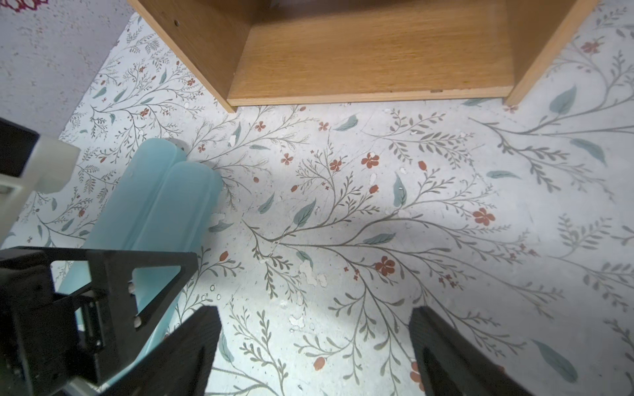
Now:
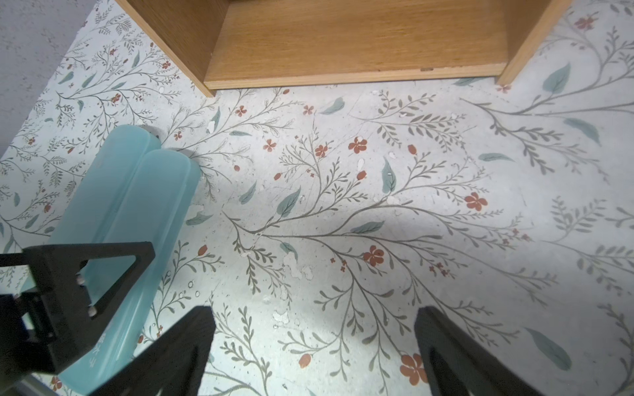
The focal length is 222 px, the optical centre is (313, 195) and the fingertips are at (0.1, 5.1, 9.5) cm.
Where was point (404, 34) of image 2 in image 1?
[414, 57]
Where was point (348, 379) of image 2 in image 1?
[360, 382]
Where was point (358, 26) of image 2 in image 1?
[371, 49]
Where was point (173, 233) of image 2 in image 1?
[197, 240]
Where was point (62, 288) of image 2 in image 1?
[115, 296]
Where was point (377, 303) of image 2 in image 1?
[388, 311]
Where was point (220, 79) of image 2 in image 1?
[242, 97]
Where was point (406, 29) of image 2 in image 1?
[417, 53]
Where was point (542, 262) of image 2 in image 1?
[548, 276]
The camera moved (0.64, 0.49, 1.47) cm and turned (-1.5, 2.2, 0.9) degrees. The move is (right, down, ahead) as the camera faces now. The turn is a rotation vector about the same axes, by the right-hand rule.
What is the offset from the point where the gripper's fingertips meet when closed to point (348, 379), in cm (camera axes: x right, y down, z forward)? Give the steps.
Match in image 1: (360, 382)
Lens distortion: small
Without the rotation = (360, 382) rotated by (1.5, -2.2, -0.9) degrees = (353, 370)
Disparity in y = 370 - 379 = -9 px, too small to triangulate
Estimated depth: about 16.2 cm
Right of the camera: about 2.5 cm
Down from the camera: about 12.5 cm
From the fingertips = (right, down, depth) - fingertips = (2.5, 12.5, 16.2) - (0.1, 5.1, 9.5) = (2.4, 7.4, 6.7) cm
Between the fingers? no
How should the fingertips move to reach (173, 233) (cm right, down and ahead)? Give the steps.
Match in image 1: (197, 240)
Lens distortion: small
Without the rotation = (197, 240) rotated by (1.5, -2.2, -0.9) degrees = (187, 237)
Disparity in x = 187 - 173 = 14 px
Pixels from centre = 187 - 313 = -126 px
Depth = (focal length * move right - pixels from centre * move ahead) / disparity = (222 * 0.64 - (-126) * 1.47) / 14 = (142.08 - (-185.22)) / 14 = 327.3 / 14 = 23.4 cm
Right of the camera: about -14.8 cm
Down from the camera: about 3.8 cm
From the fingertips = (right, down, depth) - fingertips = (-14.8, 3.8, 23.4) - (0.1, 5.1, 9.5) = (-14.9, -1.3, 13.9) cm
Between the fingers? no
